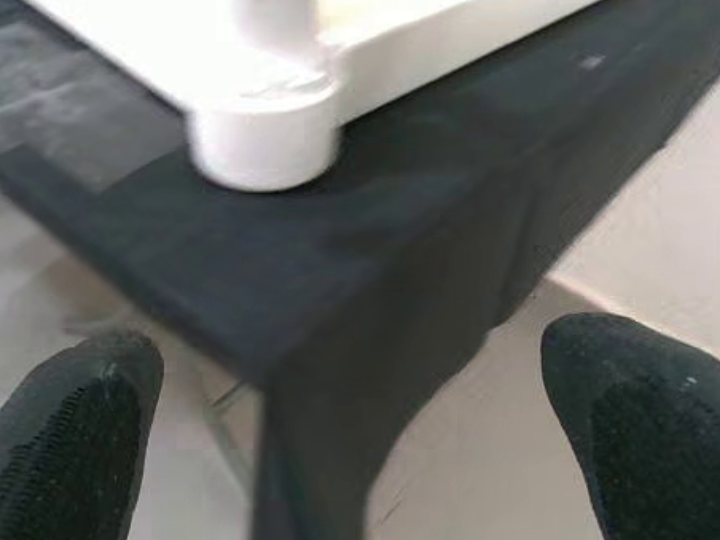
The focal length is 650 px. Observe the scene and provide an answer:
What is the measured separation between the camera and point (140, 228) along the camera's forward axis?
0.769 feet

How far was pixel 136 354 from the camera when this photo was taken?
0.09 meters

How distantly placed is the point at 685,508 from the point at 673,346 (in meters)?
0.02

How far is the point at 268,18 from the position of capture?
0.700 feet

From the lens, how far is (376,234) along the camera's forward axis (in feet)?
0.81

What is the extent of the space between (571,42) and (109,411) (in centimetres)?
36.3

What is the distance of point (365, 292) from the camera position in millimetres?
233

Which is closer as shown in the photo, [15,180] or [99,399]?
[99,399]

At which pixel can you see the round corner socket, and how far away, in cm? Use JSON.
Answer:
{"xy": [262, 142], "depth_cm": 23.4}

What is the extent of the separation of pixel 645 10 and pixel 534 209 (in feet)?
0.59

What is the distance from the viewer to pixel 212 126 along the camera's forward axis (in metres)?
0.23

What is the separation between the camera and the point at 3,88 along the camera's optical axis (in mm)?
294

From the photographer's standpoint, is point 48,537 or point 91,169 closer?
point 48,537

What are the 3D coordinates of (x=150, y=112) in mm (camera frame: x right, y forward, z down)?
(-96, 287, -72)

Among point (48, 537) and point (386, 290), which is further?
point (386, 290)

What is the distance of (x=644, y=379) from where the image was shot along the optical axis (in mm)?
82

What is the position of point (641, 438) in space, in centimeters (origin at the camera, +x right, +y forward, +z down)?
(3.4, 8.0, 2.1)

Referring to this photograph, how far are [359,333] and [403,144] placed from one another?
0.309 ft
